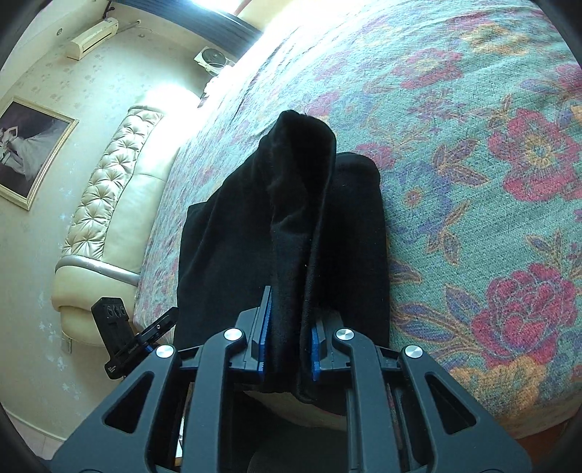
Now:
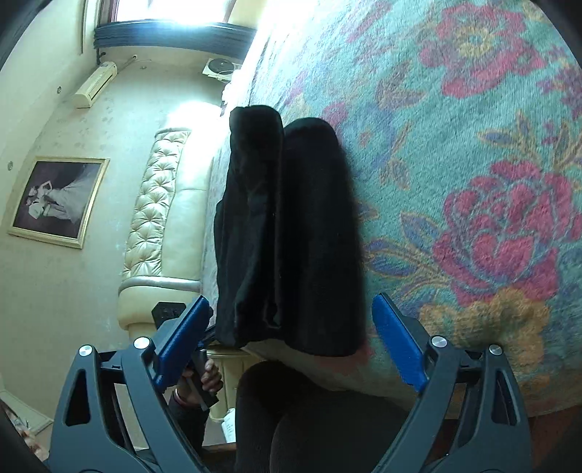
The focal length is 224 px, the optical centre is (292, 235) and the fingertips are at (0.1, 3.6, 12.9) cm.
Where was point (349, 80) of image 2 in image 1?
[400, 128]
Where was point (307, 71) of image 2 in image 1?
[338, 94]
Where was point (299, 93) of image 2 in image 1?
[323, 115]
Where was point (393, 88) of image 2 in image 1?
[455, 160]
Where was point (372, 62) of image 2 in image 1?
[433, 121]
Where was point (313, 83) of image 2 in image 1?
[347, 111]
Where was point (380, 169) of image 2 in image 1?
[429, 236]
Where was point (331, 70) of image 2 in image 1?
[375, 106]
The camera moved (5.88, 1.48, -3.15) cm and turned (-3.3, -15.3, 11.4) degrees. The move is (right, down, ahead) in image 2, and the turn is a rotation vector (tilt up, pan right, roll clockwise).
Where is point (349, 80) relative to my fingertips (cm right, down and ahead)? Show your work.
Same point in image 1: (400, 128)
Lens distortion: too large to triangulate
Depth by eye: about 15.3 cm
Right of the camera: about 4.9 cm
Down from the camera: about -13.2 cm
Offset = (right, down, depth) - fingertips = (4.9, -13.2, 15.3) - (0.1, 3.6, 12.9) = (4.8, -16.8, 2.4) cm
Is that point where the fingertips would close? no
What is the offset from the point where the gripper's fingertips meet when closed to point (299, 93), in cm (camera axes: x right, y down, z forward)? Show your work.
Same point in image 1: (323, 115)
Lens distortion: large, but it has little effect on this depth
With the camera's turn undone = (323, 115) rotated by (3.3, 15.3, -11.4) degrees = (361, 79)
Parallax in x = 361 - 299 = 62 px
Pixels from centre = 361 - 292 = 69 px
Depth = (focal length * move right - pixels from centre * move ahead) / parallax = (224 * 5.88 - 69 * (-3.15)) / 62 = (1317.12 - (-217.35)) / 62 = 1534.47 / 62 = 24.7 cm
Right of the camera: about 0.9 cm
Down from the camera: about -18.3 cm
Offset = (right, down, depth) - fingertips = (0.9, -18.3, 24.7) - (0.1, 3.6, 12.9) = (0.8, -21.9, 11.8) cm
Is that point where the fingertips would close? no
